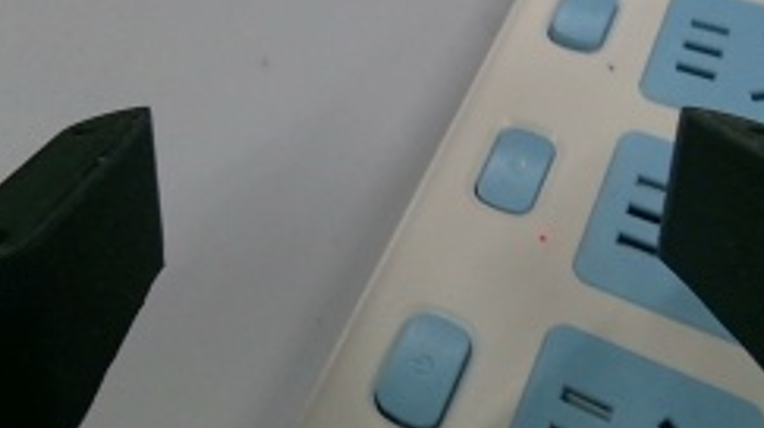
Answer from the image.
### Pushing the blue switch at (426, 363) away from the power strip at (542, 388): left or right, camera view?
left

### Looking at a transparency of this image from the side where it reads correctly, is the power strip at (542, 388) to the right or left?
right

